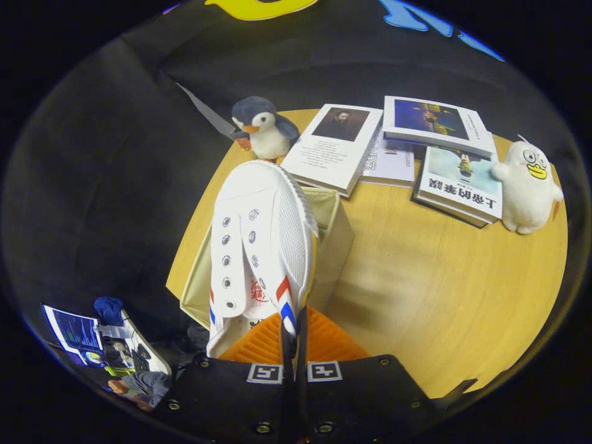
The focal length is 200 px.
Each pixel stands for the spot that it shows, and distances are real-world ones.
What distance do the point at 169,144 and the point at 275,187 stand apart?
984mm

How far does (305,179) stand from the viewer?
420mm

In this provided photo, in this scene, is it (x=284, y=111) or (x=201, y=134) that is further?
(x=201, y=134)

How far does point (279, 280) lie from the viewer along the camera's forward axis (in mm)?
113

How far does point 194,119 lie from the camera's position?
0.82 m

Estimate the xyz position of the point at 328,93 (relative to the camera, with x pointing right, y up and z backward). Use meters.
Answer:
(0.115, 0.515, -0.563)

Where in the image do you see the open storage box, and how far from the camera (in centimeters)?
[333,240], 26.1 centimeters

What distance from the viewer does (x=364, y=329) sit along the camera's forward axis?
0.30 m

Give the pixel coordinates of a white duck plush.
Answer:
[529,185]

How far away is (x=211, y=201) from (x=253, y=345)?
2.068 ft

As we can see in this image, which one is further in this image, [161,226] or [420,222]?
[161,226]

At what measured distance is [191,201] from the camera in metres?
1.01

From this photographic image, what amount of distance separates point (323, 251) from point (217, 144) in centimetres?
104.0

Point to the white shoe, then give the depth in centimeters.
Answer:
(258, 246), 12.5 centimeters

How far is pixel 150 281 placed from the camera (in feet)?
2.92

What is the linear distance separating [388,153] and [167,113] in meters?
0.98

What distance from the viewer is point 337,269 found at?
32.9cm

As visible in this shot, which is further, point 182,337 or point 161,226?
point 182,337

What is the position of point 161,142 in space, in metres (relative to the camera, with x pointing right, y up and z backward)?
(-0.644, 0.448, -0.750)

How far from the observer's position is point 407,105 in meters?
0.34
